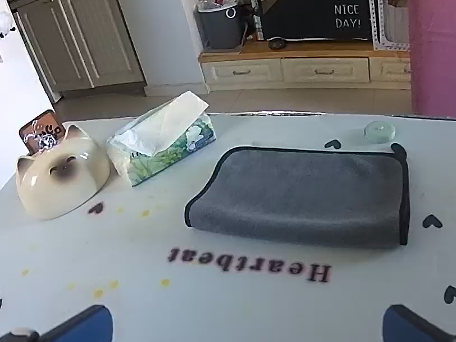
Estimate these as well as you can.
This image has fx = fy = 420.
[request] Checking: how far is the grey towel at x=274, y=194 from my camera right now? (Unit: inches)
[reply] It's about 23.3 inches away.
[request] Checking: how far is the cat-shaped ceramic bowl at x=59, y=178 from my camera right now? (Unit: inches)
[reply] It's about 25.2 inches away.
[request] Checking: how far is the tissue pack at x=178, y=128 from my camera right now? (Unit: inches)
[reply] It's about 26.9 inches away.
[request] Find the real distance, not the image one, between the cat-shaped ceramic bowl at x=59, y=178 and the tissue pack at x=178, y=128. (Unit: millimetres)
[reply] approx 217 millimetres
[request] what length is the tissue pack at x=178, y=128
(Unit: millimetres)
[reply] I'd put the tissue pack at x=178, y=128 at 176 millimetres.
